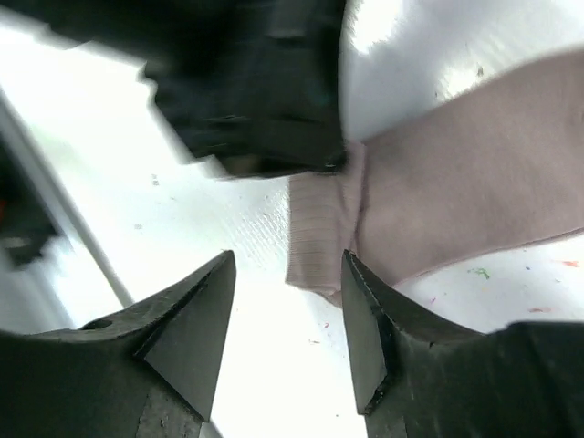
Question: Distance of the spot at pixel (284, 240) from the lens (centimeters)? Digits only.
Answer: 23.0

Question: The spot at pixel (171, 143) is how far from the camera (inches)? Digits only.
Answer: 10.2

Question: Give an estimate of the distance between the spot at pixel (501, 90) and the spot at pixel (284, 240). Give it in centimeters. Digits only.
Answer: 14.5

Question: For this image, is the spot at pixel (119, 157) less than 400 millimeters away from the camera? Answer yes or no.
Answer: Yes.

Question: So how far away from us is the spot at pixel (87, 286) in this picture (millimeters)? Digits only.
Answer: 306

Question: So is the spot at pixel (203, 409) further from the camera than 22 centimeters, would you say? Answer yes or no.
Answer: No.

